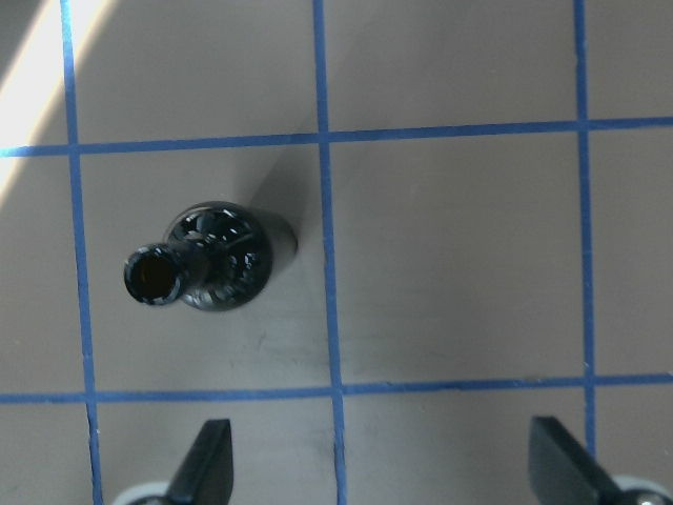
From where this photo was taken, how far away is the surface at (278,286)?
46.5 centimeters
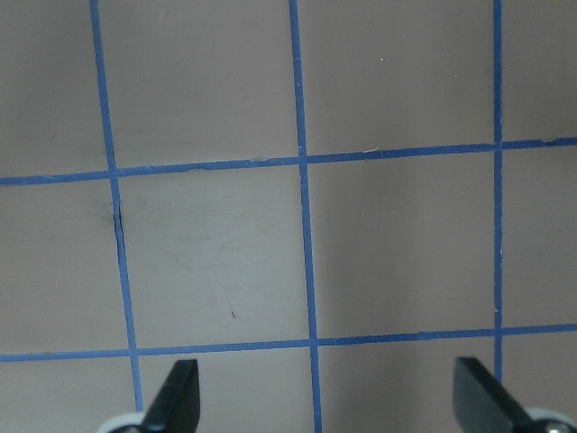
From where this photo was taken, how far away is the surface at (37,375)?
56.4 centimeters
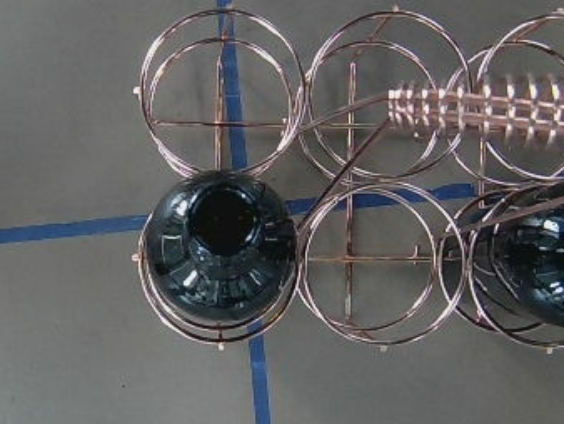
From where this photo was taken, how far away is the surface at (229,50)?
51.8 centimeters
